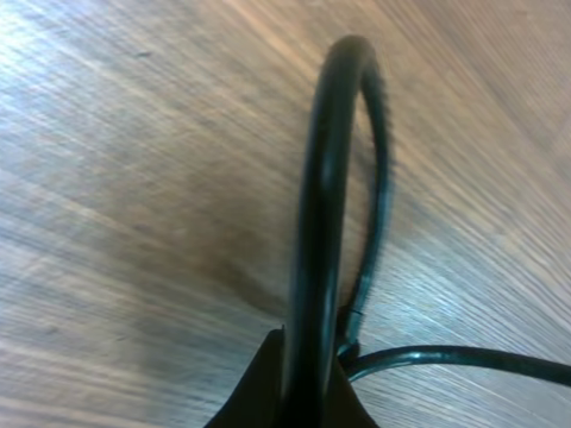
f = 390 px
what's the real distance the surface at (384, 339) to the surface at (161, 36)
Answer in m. 0.121 m
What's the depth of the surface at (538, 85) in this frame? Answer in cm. 15.2 cm
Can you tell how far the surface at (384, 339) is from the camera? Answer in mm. 140 mm
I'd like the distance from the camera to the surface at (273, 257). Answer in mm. 116 mm
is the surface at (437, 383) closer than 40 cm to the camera Yep
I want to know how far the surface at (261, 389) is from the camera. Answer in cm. 6.5 cm
